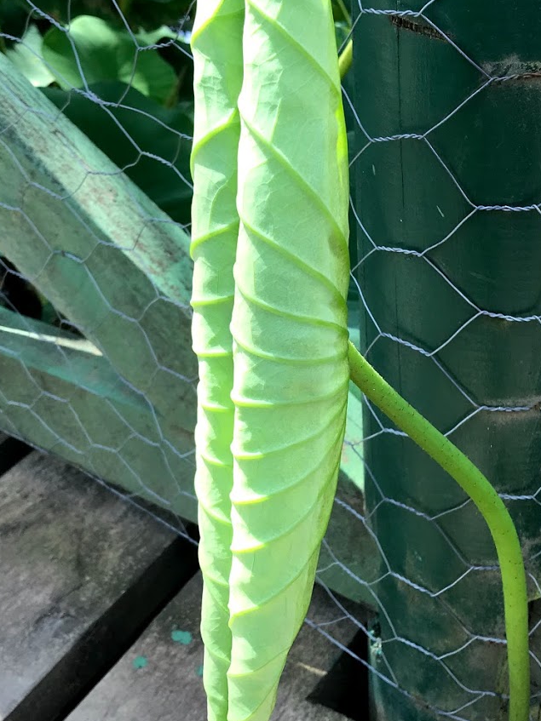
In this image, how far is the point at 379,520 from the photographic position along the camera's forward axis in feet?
2.12

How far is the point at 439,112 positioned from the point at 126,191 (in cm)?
32

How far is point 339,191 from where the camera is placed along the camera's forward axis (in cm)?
34

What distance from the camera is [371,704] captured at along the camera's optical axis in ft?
2.50

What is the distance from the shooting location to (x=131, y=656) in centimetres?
78

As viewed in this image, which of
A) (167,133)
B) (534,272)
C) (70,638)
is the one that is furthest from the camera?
(167,133)

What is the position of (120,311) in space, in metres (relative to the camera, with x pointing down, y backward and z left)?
(-0.04, -0.72, 0.11)

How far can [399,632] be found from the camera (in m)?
0.68

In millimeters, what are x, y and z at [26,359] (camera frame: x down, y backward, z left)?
(-1, -880, 214)

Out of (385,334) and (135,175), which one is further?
(135,175)

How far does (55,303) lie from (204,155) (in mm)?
434

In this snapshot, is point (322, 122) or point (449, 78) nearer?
point (322, 122)

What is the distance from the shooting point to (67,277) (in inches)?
29.1

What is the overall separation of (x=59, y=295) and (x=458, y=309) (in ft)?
1.15

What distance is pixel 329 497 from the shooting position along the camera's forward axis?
0.40 meters

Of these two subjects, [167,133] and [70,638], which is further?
[167,133]

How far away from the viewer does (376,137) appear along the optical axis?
49 cm

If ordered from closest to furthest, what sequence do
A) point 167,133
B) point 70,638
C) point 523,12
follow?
point 523,12
point 70,638
point 167,133

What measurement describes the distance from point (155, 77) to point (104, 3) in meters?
0.30

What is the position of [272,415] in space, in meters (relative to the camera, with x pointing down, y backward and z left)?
(0.02, -0.36, 0.00)

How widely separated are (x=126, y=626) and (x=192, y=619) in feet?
0.22

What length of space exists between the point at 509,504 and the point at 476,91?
0.25 meters

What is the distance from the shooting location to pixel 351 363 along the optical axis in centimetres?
39
